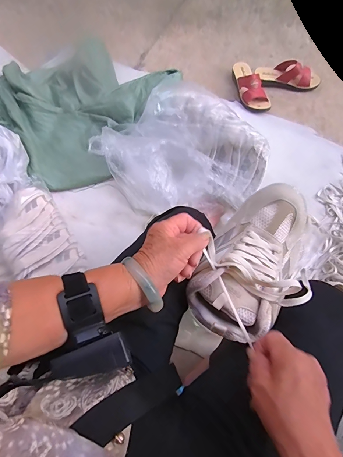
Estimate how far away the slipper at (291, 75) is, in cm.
104.9
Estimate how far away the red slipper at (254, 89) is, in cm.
104.0
